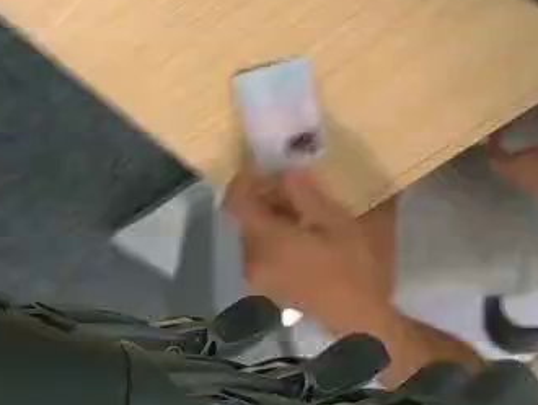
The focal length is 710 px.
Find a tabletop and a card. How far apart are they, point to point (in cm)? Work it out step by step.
Tabletop: at (383, 5), depth ≈ 48.1 cm
Card: at (277, 113), depth ≈ 51.7 cm
Gap across the image ≈ 10.3 cm
Depth gap = 51.7 - 48.1 = 3.6 cm
Distance = √(gap across the image² + depth gap²) = √(10.3² + 3.6²) = 10.9 cm
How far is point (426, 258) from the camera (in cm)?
101.7
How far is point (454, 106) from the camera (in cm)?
56.3
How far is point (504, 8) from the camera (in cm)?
50.5
